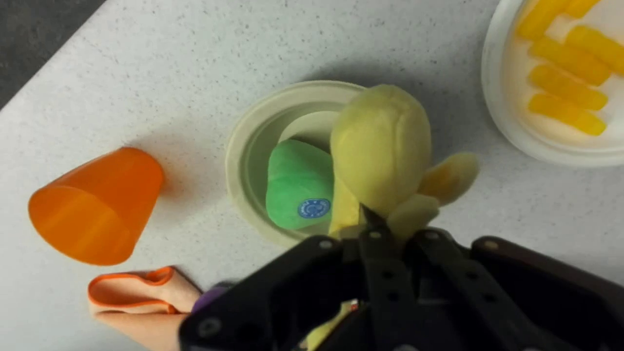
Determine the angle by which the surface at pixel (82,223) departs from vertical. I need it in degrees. 9 degrees.
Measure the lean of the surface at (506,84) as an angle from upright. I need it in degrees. 46 degrees.
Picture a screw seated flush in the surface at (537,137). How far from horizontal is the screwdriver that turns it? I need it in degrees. 52 degrees.
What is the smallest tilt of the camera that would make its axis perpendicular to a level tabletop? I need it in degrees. 34 degrees.
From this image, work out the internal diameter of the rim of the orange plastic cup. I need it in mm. 72 mm.
